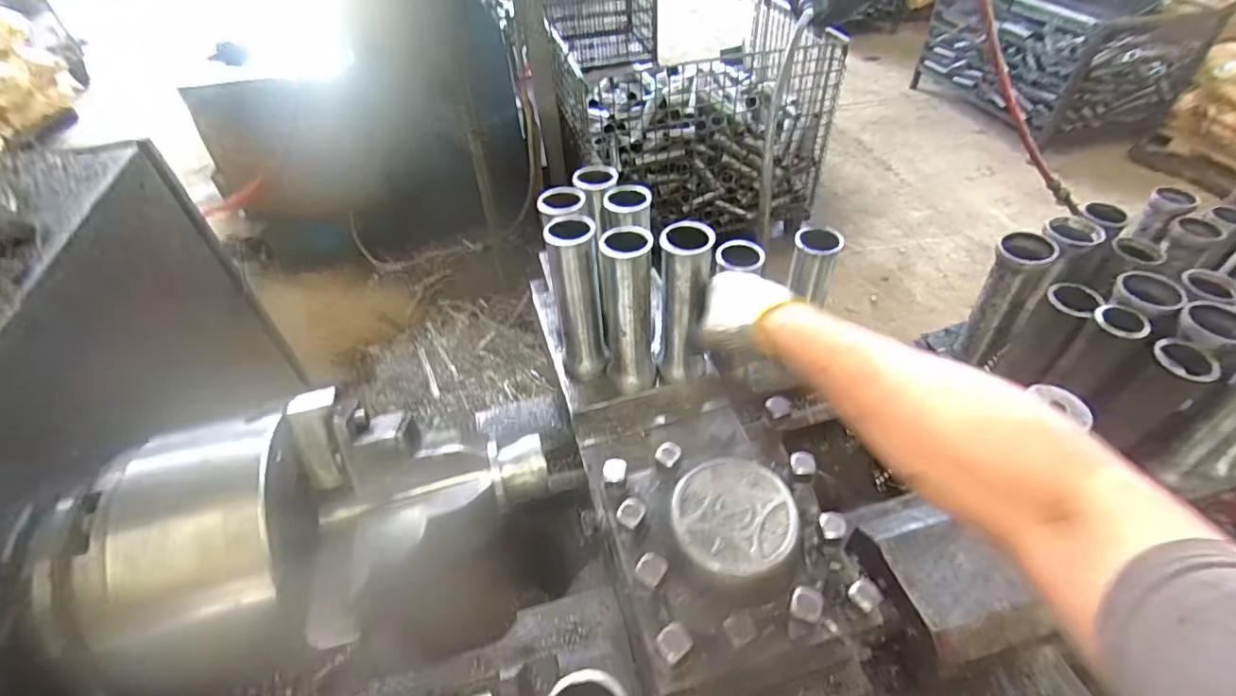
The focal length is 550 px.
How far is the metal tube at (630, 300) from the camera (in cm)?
60.5
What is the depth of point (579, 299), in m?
0.594
